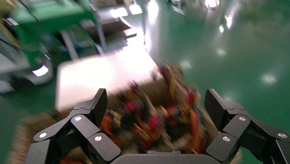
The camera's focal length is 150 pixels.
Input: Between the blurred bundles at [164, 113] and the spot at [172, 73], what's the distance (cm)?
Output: Roughly 14.6 centimeters.
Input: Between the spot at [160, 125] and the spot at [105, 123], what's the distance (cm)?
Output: Roughly 11.7 centimeters.
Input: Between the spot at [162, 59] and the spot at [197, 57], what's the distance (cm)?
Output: Roughly 47.5 centimeters.
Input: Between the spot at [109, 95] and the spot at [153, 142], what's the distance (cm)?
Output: Roughly 15.6 centimeters.
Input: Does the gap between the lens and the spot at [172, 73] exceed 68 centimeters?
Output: Nope.
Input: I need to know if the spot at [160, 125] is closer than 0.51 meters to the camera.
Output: Yep.
